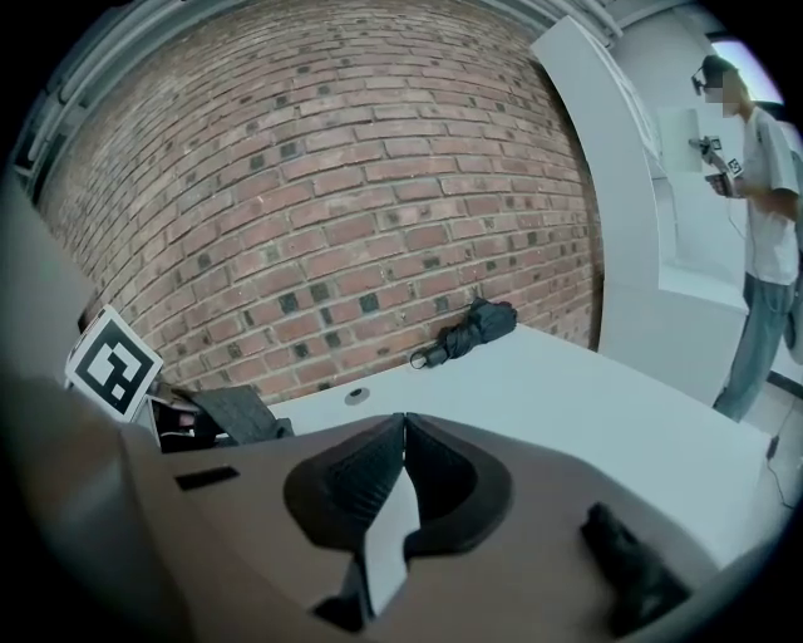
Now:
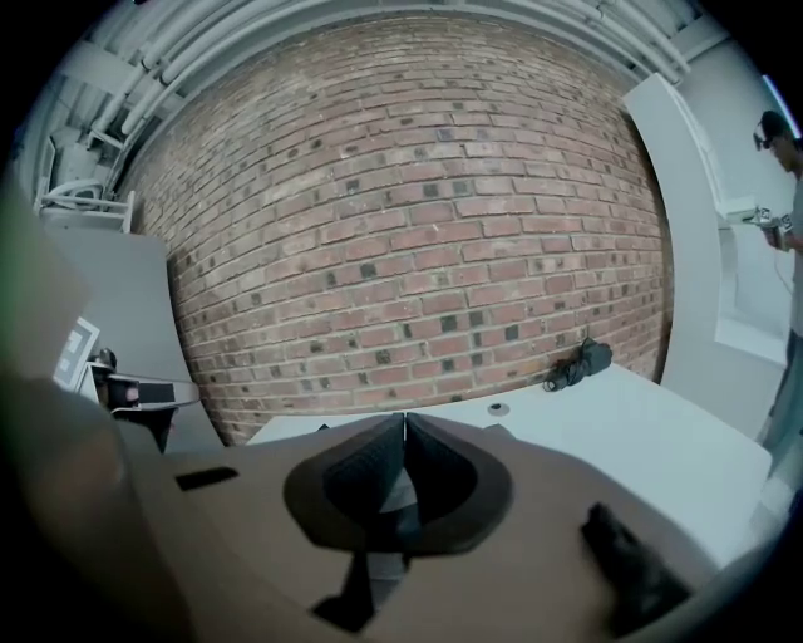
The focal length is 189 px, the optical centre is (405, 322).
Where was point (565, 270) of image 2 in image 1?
[433, 219]
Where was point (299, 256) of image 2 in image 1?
[155, 261]
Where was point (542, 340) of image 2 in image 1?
[415, 308]
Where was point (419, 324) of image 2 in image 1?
[258, 309]
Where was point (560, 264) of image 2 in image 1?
[425, 213]
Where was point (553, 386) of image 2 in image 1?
[426, 361]
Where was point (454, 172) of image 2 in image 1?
[283, 136]
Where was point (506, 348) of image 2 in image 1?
[366, 322]
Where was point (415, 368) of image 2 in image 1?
[268, 358]
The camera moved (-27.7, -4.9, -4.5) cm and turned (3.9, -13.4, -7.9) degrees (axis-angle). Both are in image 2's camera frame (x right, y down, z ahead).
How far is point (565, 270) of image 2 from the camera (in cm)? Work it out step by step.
Match in image 1: (433, 219)
Lens distortion: too large to triangulate
Depth ~ 45.8 cm
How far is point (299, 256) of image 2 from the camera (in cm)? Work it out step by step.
Match in image 1: (155, 261)
Lens distortion: too large to triangulate
Depth ~ 46.6 cm
